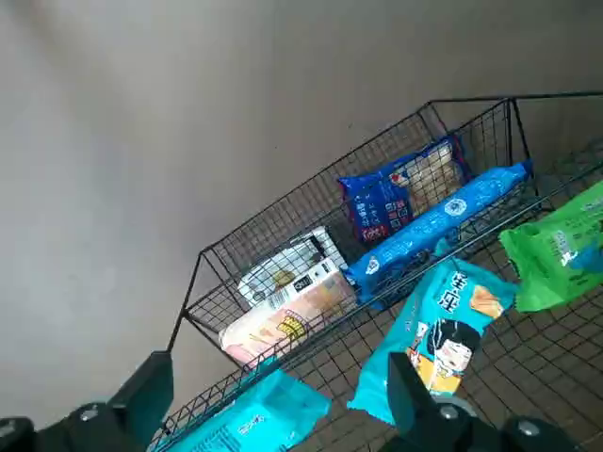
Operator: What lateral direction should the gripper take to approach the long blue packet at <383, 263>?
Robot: right
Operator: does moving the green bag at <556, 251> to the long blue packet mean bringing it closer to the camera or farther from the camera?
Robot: farther
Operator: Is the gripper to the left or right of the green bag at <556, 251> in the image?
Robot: left
